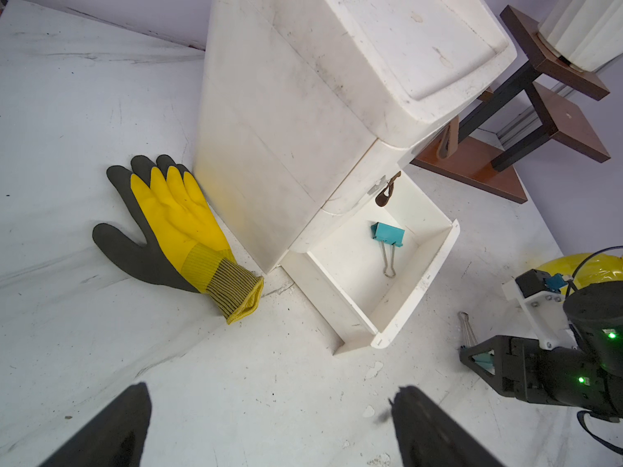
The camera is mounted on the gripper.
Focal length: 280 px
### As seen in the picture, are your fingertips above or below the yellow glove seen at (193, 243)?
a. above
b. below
b

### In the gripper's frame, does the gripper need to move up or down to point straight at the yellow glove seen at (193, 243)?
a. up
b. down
b

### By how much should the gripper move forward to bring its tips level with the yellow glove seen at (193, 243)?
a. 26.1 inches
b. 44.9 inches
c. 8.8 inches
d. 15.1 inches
c

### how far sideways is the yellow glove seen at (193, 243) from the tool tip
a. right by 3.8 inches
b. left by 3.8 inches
b

